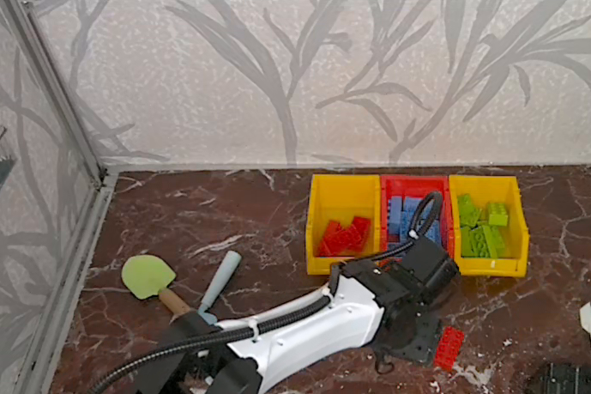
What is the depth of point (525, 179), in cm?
122.4
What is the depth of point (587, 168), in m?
1.238
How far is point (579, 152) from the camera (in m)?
1.258
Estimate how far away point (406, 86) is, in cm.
113.2
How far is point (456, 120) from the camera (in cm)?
119.6
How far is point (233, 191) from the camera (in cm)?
120.8
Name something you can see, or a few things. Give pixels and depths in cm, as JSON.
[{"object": "green toy spade", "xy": [145, 277], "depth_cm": 107.1}, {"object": "teal toy trowel", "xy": [229, 263], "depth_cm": 106.3}]
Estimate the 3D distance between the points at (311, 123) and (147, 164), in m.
0.349
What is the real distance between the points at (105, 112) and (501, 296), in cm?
78.8
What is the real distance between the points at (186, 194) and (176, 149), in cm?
10.2
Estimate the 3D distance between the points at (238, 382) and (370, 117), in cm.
77.2
